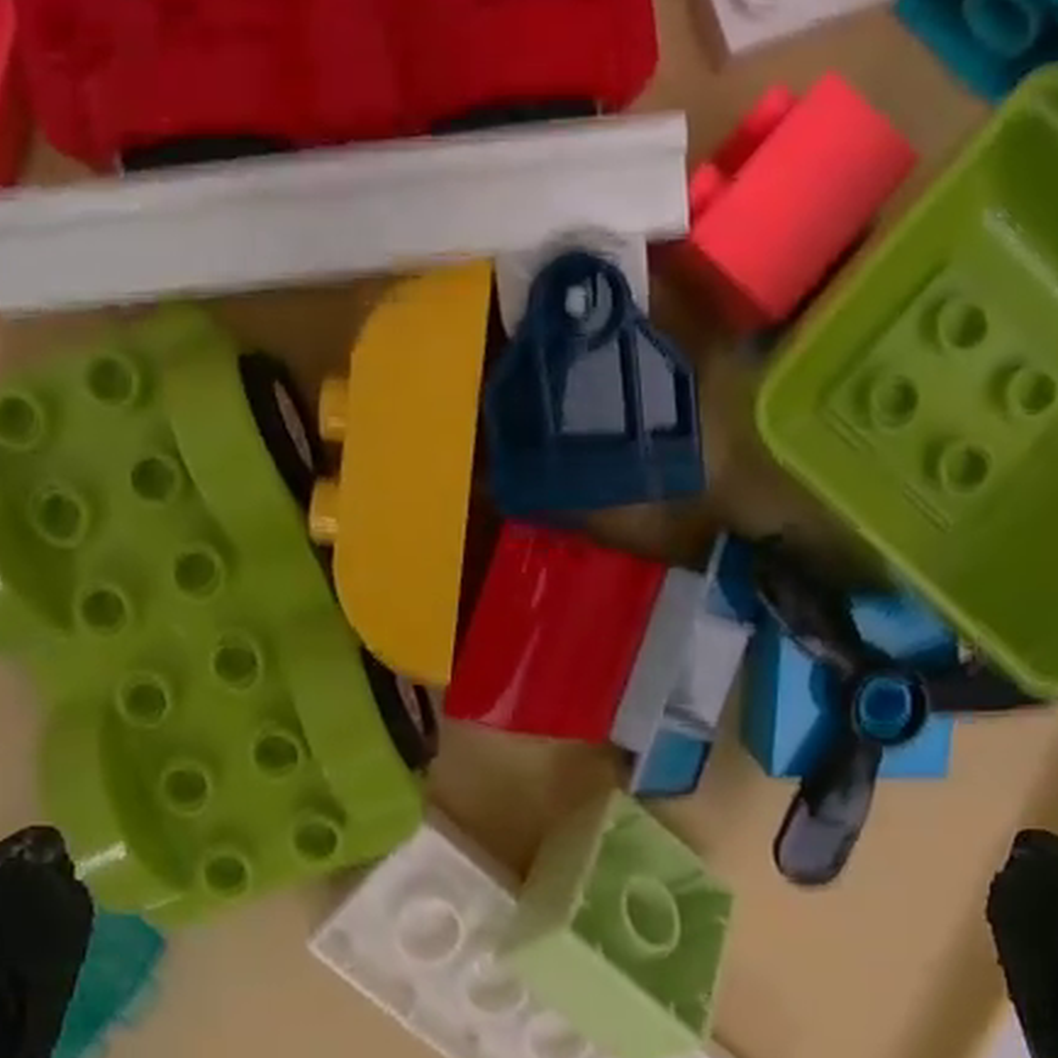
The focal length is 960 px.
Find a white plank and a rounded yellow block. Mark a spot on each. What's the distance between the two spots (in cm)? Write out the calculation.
White plank: pixel (327, 205), depth ≈ 13.3 cm
Rounded yellow block: pixel (413, 471), depth ≈ 14.5 cm
Gap in the image plane ≈ 3.8 cm
Depth gap = 14.5 - 13.3 = 1.2 cm
Straight-line distance = sqrt(gap in the image plane^2 + depth gap^2) = sqrt(3.8^2 + 1.2^2) = 4.0 cm
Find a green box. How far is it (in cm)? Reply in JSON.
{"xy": [1022, 371], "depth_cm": 15.6}
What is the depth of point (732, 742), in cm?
18.4
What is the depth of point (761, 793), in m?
0.187
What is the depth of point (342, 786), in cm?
15.7
